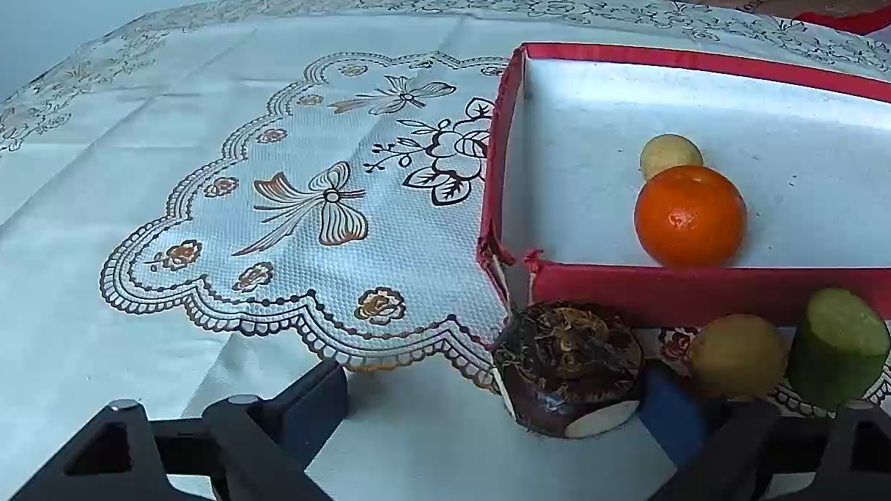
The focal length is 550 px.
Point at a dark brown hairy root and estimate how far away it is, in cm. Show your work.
Position in the image: (571, 370)
Edges: (496, 370), (641, 370)
Size in pixels = 641 − 496 = 145 px
Physical size ≈ 3.9 cm
Depth = focal length × physical size ÷ size in pixels = 550 × 3.9 ÷ 145 = 14.8 cm
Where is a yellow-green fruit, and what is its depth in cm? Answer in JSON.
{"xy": [738, 357], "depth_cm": 14.7}
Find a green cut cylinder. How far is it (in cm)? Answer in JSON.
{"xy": [839, 348], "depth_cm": 13.8}
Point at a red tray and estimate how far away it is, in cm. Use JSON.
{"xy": [791, 289], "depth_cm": 15.7}
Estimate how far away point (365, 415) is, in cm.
15.5
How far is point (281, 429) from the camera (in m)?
0.103
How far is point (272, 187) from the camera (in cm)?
25.5
